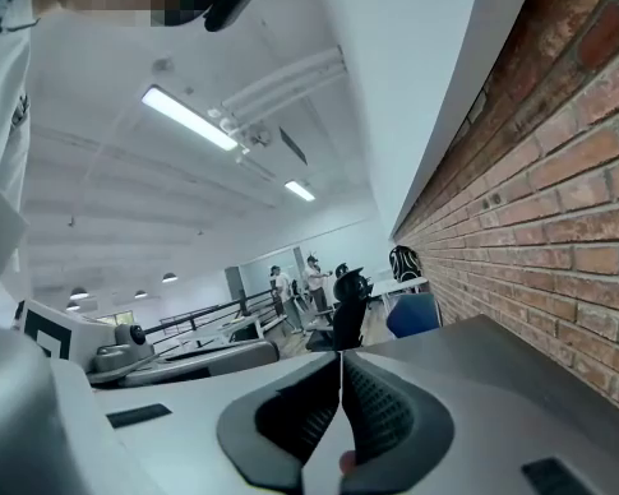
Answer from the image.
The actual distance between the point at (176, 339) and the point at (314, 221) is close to 382 cm.
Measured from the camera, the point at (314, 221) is 488 cm away.
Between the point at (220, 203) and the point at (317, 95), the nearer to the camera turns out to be the point at (317, 95).
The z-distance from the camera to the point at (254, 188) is 425 cm.
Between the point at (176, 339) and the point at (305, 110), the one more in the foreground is the point at (305, 110).
